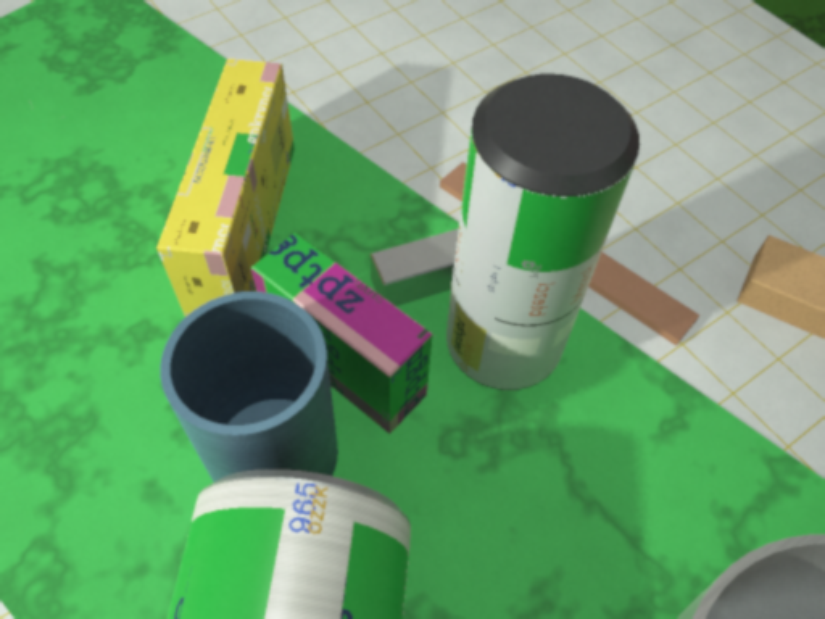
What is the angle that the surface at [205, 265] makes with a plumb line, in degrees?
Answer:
0
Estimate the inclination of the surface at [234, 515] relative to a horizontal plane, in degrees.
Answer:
27
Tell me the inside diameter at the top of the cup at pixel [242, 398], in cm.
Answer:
5
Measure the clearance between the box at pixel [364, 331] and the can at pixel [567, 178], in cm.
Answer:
2
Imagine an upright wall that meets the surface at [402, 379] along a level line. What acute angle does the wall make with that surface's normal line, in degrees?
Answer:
90
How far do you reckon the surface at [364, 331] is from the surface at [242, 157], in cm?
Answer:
10
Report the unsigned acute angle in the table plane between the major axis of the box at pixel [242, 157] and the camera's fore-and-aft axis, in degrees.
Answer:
4
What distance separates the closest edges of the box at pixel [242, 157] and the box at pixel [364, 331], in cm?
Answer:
1
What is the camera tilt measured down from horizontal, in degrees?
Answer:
57
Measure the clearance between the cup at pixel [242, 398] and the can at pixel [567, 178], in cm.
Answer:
6
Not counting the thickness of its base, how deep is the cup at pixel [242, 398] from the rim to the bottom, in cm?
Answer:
8
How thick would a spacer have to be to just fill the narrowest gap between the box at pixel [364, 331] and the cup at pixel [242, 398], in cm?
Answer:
1
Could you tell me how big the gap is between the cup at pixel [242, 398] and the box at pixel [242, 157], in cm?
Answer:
4
